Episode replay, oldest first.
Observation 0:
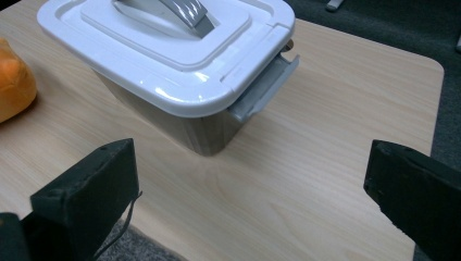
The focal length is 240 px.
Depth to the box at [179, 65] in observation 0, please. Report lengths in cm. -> About 19.8 cm
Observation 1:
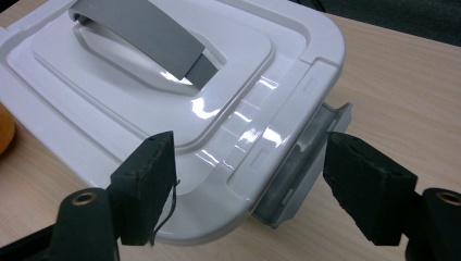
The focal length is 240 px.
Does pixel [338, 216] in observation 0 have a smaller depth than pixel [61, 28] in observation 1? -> No
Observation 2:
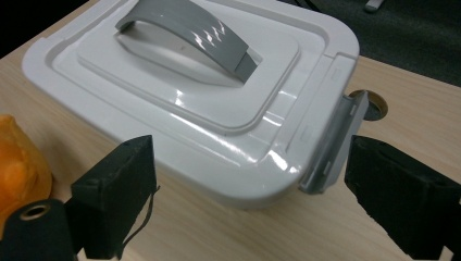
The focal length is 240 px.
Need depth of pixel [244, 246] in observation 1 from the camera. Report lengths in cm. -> About 21.5 cm
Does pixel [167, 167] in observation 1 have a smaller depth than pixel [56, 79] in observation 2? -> Yes
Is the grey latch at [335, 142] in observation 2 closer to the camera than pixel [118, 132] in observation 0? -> Yes
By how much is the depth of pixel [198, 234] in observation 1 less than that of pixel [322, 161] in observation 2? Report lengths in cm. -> 5.2 cm
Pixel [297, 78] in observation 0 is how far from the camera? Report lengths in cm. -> About 36.4 cm
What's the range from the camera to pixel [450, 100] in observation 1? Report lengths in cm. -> About 26.2 cm
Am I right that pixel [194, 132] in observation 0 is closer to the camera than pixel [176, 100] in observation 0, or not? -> No
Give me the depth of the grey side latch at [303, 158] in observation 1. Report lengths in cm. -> About 14.0 cm
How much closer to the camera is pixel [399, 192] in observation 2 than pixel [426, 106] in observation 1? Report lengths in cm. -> 19.2 cm
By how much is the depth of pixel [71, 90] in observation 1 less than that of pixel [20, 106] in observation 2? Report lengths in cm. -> 19.4 cm
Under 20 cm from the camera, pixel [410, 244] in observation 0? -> No
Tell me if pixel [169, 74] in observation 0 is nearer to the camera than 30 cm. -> Yes
